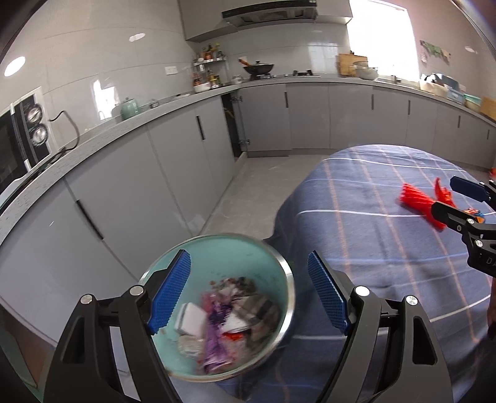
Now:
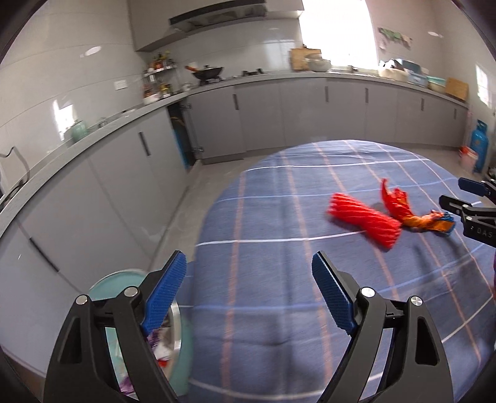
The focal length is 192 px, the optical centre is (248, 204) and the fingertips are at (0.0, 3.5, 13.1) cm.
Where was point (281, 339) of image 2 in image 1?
[387, 283]
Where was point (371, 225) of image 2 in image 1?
[430, 210]
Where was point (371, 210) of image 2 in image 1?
[431, 199]
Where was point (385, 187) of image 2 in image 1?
[438, 184]
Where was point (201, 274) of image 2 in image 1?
[313, 234]
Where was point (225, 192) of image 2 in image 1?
[313, 173]
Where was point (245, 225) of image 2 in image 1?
[340, 200]
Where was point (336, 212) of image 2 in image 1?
[406, 198]
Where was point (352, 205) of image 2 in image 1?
[418, 194]
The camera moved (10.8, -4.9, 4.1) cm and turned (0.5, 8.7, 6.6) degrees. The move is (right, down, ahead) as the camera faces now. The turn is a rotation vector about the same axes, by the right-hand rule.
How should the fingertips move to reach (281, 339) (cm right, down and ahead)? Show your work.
Match in image 1: (387, 283)
Lens distortion: too large to triangulate
Depth by eye ≈ 13.8 cm
Right of the camera ≈ 2.9 cm
Down from the camera ≈ 12.1 cm
Offset = (right, down, depth) - fingertips = (2.9, 12.1, 13.8) - (0.0, 3.5, 13.1) = (2.9, 8.6, 0.7) cm
Is that point where the fingertips would close? no
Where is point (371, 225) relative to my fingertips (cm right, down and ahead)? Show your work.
Match in image 1: (430, 210)
Lens distortion: too large to triangulate
Depth by eye ≈ 21.2 cm
Right of the camera ≈ 16.0 cm
Down from the camera ≈ 2.8 cm
Offset = (right, down, depth) - fingertips = (16.0, 2.8, 21.2) - (0.0, 3.5, 13.1) = (16.0, -0.7, 8.1) cm
Is that point where the fingertips would close? no
